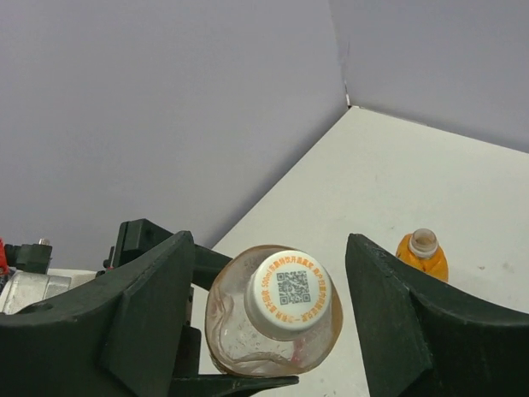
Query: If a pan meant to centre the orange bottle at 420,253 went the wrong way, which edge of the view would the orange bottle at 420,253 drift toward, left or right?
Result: right
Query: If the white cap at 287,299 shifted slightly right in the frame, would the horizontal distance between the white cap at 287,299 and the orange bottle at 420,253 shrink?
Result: yes
